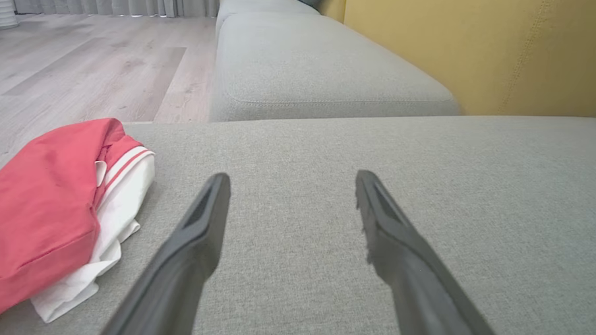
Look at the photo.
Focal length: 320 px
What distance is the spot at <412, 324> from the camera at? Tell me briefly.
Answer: About 68 millimeters.
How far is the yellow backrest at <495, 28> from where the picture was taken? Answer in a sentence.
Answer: That's 675 millimeters.
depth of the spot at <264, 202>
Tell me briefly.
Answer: 306 millimeters from the camera.
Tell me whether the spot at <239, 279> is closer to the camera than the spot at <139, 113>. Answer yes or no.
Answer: yes
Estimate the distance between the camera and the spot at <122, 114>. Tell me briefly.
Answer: About 1291 millimeters from the camera.
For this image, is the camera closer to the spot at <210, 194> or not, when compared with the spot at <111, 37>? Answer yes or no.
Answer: yes
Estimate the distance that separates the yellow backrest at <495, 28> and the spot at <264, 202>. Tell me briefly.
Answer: Roughly 675 millimeters.
